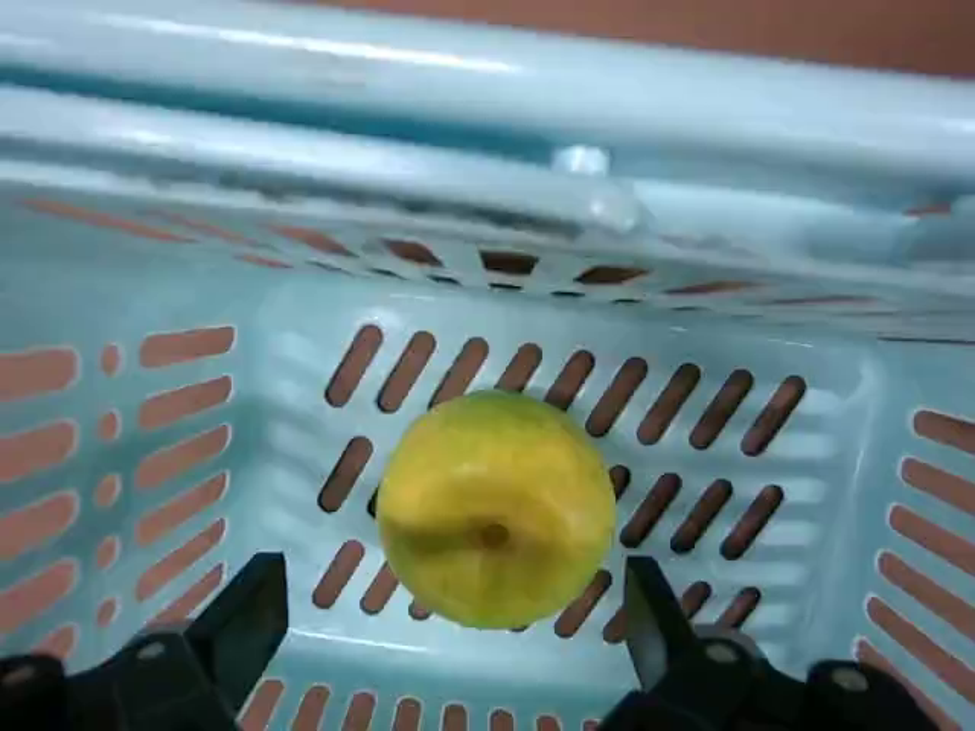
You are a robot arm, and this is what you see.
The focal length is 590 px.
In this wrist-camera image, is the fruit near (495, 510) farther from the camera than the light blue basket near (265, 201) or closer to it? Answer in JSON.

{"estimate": "farther"}

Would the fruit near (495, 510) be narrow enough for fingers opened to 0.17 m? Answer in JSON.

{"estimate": true}

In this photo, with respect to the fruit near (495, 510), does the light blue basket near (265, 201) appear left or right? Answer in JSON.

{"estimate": "left"}

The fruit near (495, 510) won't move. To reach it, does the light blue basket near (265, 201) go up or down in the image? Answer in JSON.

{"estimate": "down"}

